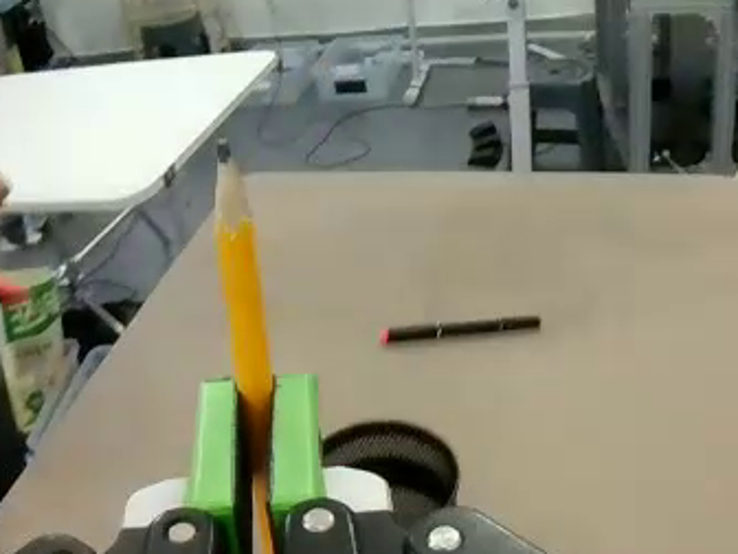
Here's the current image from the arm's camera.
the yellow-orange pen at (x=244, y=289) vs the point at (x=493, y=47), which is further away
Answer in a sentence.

Of the yellow-orange pen at (x=244, y=289) and the point at (x=493, y=47), the one farther from the camera is the point at (x=493, y=47).

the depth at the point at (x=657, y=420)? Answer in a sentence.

The estimated depth of the point at (x=657, y=420) from the camera is 0.557 m.

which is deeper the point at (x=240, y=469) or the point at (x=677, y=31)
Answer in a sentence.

Ranking the point at (x=240, y=469) and the point at (x=677, y=31) by depth, the farther comes out as the point at (x=677, y=31).

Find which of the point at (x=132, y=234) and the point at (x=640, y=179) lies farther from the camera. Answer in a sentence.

Of the point at (x=132, y=234) and the point at (x=640, y=179), the one farther from the camera is the point at (x=132, y=234).

